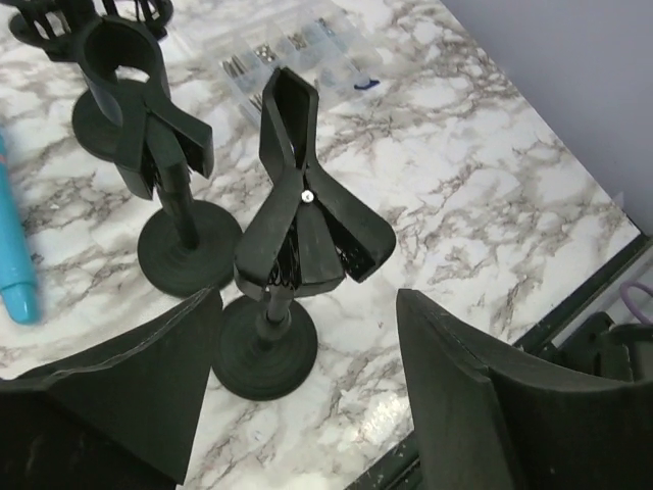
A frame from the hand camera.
### What is the distance between the camera and the point at x=54, y=295?
15.2 in.

### Please verify whether the lens is less than 32 in from the point at x=164, y=254. Answer yes or no.
Yes.

### The point at x=143, y=78 and the point at x=597, y=143: which is further from the camera?
The point at x=597, y=143.

### How far off is the point at x=385, y=198 from whoever took this picture?
19.8 in.

### Of the point at x=7, y=156 and the point at x=444, y=23, which sits deeper in the scene?
The point at x=444, y=23.

### I want to know how far the point at x=597, y=143 is from the point at x=143, y=78.
25.4 in.

